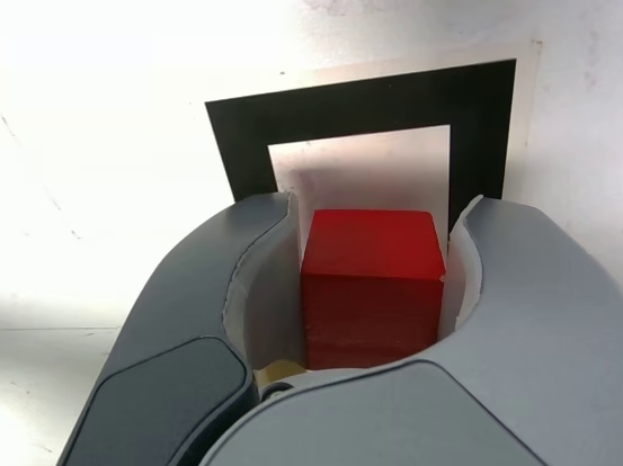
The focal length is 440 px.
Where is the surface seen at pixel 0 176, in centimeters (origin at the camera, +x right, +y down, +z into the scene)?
(-12.7, -2.3, 17.4)

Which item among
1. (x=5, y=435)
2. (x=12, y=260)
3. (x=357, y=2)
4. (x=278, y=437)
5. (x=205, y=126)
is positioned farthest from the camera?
(x=5, y=435)

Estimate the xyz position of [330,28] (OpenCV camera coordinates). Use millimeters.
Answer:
(6, -60, 130)

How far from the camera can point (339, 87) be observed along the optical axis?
0.140 m

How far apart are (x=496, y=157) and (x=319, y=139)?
5.9 centimetres

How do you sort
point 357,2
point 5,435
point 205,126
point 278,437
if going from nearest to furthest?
point 278,437, point 357,2, point 205,126, point 5,435

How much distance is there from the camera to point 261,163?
0.159m

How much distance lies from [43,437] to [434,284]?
0.332m

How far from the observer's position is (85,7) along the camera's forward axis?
13.2cm

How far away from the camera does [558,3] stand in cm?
12.1

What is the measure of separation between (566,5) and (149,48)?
12.2 cm

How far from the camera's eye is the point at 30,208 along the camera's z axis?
18.2 centimetres

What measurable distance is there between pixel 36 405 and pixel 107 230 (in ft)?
0.605

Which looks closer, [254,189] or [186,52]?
[186,52]

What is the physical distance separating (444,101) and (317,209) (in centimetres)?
5.6

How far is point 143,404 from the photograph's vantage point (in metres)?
0.065

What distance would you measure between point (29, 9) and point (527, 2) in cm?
14.8

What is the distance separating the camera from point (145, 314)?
8.1cm

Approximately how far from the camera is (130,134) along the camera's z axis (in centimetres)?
15.7

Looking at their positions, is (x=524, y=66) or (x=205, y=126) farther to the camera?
(x=205, y=126)

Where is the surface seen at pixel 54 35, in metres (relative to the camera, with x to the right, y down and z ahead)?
(-0.083, -0.064, 0.138)

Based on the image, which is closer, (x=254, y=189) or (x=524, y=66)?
(x=524, y=66)

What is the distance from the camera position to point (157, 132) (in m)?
0.155
